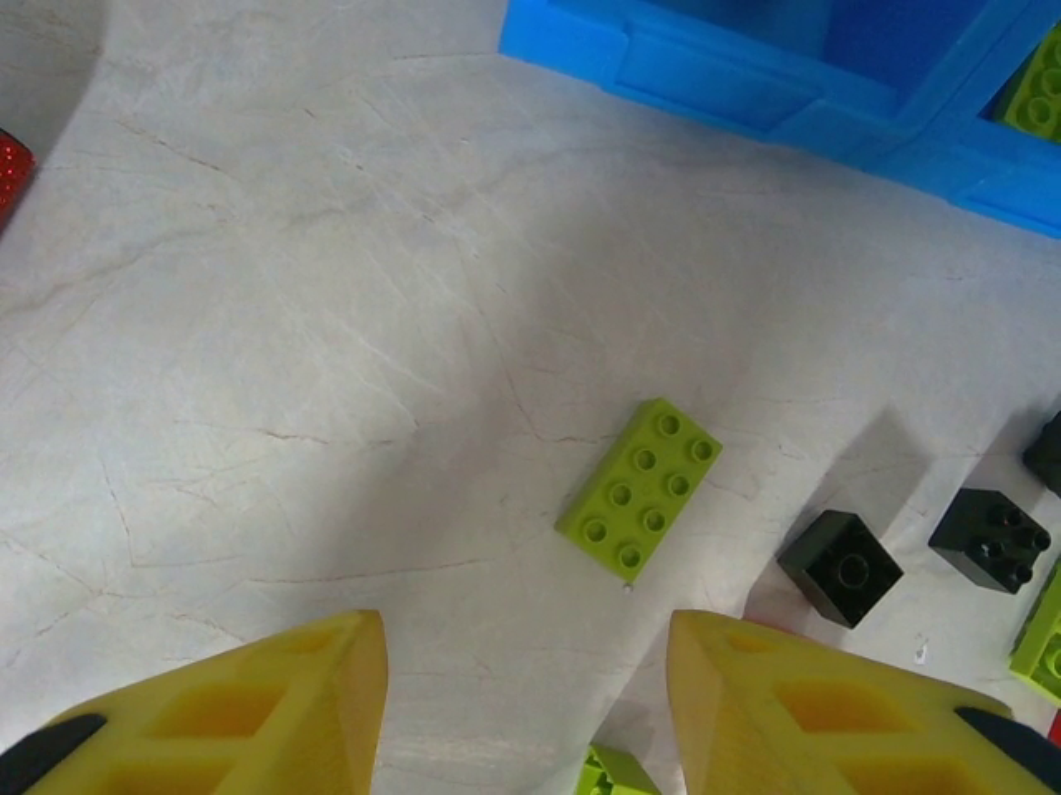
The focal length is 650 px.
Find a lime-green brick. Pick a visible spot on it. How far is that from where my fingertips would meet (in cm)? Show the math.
Where the fingertips would meet: at (526, 645), depth ~ 9.3 cm
Lime-green brick: at (650, 472), depth ~ 24.1 cm
Forward = object depth - fingertip depth = 24.1 - 9.3 = 14.8 cm
Right of the fingertips ~ 4.7 cm
Down from the fingertips ~ -0.8 cm
Total distance = sqrt(forward**2 + right**2 + down**2) = sqrt(14.8**2 + 4.7**2 + (-0.8)**2) = 15.5 cm
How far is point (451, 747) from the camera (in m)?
0.241
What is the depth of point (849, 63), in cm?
26.4
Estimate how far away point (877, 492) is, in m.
0.279
